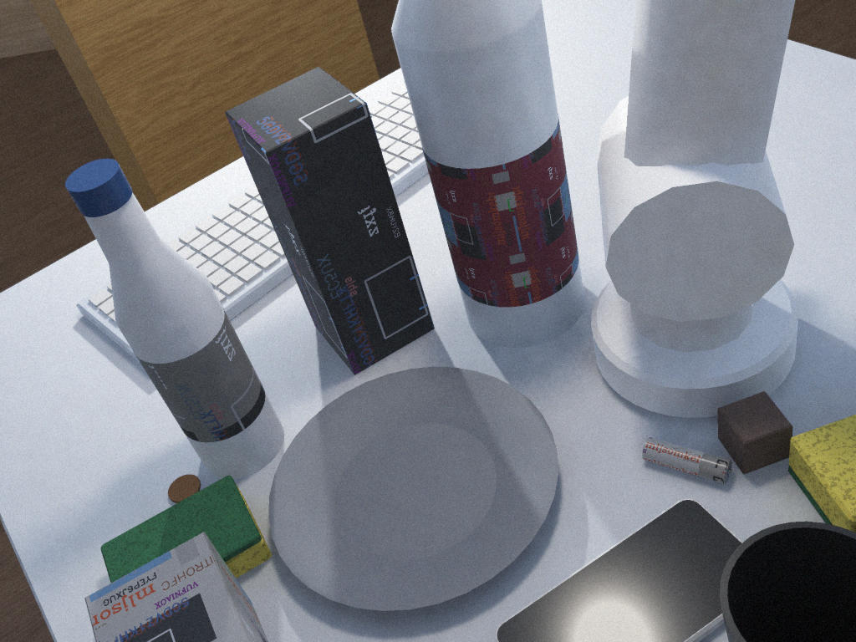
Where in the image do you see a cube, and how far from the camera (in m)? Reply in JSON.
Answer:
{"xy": [754, 432], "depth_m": 0.527}

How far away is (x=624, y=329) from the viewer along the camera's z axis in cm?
60.0

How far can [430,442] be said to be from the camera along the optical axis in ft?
2.00

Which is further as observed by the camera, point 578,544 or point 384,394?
point 384,394

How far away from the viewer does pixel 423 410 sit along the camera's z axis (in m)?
0.63

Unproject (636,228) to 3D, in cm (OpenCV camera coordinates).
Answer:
(11.1, -4.9, 49.2)

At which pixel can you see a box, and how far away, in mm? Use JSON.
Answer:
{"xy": [334, 215], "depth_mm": 593}

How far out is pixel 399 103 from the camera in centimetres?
91.4

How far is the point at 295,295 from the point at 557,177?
26.7cm

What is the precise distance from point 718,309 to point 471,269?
0.554ft

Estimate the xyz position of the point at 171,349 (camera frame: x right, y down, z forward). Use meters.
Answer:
(-0.151, 0.017, 0.545)

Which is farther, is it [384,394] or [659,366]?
[384,394]

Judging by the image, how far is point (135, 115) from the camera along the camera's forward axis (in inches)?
74.25

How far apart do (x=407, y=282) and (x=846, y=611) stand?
1.156ft

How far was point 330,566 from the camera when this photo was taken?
0.55m

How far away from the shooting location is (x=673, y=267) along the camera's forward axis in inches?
20.00

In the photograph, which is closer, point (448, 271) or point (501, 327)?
point (501, 327)

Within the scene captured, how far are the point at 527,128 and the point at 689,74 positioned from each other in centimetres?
11.8

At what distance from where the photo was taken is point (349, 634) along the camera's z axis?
1.722 feet
